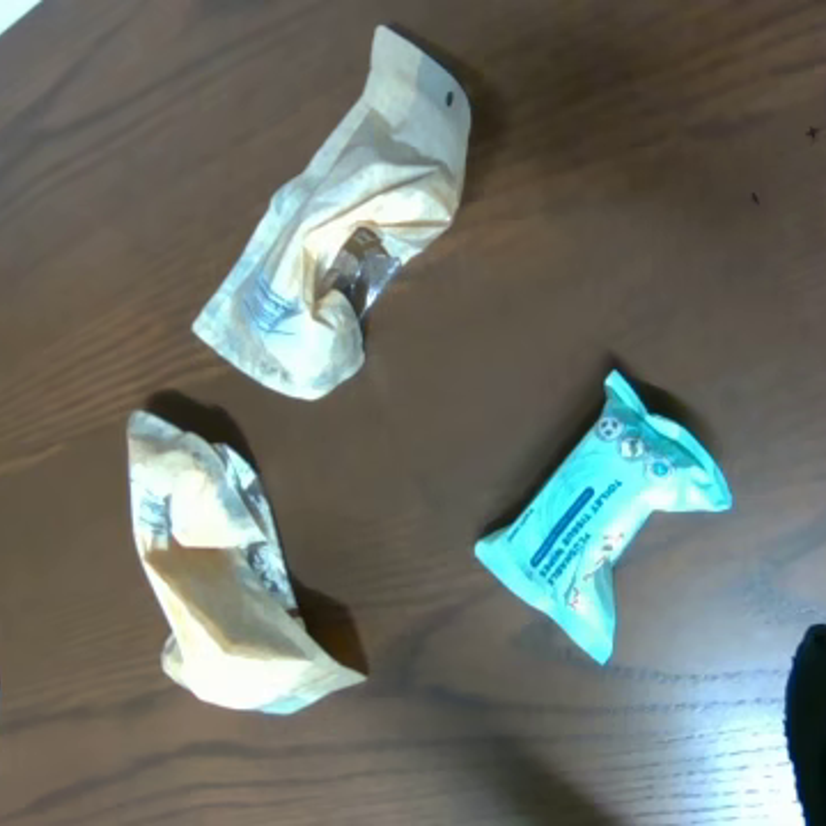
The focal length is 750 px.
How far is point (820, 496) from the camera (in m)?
0.352
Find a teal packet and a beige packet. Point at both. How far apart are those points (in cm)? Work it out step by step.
Teal packet: pixel (641, 469), depth ~ 34.4 cm
Beige packet: pixel (242, 655), depth ~ 42.6 cm
Offset in the image plane ~ 22.6 cm
Depth offset = 42.6 - 34.4 = 8.2 cm
Total distance = sqrt(offset in the image plane**2 + depth offset**2) = sqrt(22.6**2 + 8.2**2) = 24.0 cm
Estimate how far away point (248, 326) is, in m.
0.459
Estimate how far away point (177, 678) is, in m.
0.485
